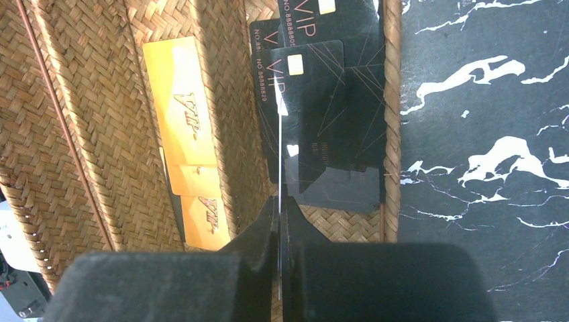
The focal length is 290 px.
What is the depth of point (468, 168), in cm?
17.4
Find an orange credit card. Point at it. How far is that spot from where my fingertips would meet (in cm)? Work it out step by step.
Where the fingertips would meet: pixel (269, 198), depth ≈ 14.9 cm
Orange credit card: pixel (170, 55), depth ≈ 19.1 cm
Forward = object depth − fingertip depth = 19.1 − 14.9 = 4.2 cm
Right of the fingertips ≈ -6.8 cm
Down from the fingertips ≈ -8.9 cm
Total distance = √(forward² + right² + down²) = √(4.2² + (-6.8)² + (-8.9)²) = 12.0 cm
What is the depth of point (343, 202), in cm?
19.4
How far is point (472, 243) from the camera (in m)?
0.190
